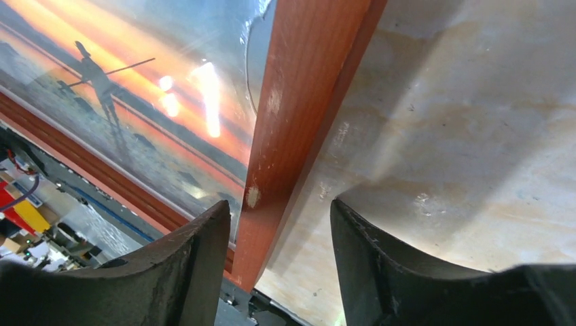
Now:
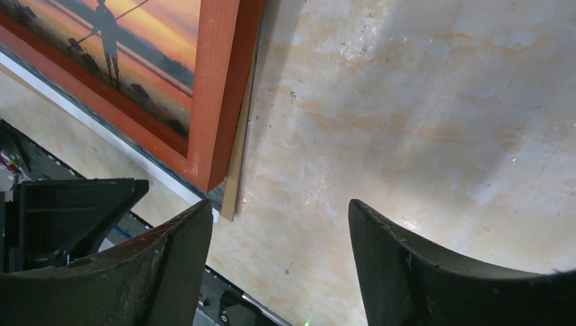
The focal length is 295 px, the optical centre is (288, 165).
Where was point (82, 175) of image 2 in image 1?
[96, 185]
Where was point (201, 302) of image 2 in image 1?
[230, 301]
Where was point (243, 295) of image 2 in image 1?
[271, 301]
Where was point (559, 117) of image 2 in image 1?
out of view
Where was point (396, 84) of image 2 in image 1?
[455, 153]
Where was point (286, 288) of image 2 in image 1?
[315, 306]
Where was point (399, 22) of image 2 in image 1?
[467, 81]
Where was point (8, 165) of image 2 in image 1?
[25, 170]
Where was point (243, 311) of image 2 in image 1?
[272, 317]
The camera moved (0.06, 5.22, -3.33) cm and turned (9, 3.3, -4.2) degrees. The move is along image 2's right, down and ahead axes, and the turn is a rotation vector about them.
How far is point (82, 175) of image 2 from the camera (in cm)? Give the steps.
In image 1: (96, 185)
Lens distortion: small
Corrected for the turn = (96, 185) rotated by (-9, -3.3, 4.2) degrees = (64, 218)
Shift in y = 218 − 175 = 43 px
Pixels from centre = 218 − 165 = 53 px
Depth = (focal length × move down − pixels from centre × move ahead) ÷ shift = (295 × 5.22 − 53 × (-3.33)) ÷ 43 = (1539.9 − (-176.49)) ÷ 43 = 1716.39 ÷ 43 = 39.9 cm
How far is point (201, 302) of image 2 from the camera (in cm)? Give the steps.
In image 1: (230, 301)
Lens distortion: small
Corrected for the turn = (230, 301) rotated by (-9, -3.3, 4.2) degrees = (193, 359)
Shift in y = 359 − 302 = 57 px
Pixels from centre = 359 − 165 = 194 px
Depth = (focal length × move down − pixels from centre × move ahead) ÷ shift = (295 × 5.22 − 194 × (-3.33)) ÷ 57 = (1539.9 − (-646.02)) ÷ 57 = 2185.92 ÷ 57 = 38.3 cm
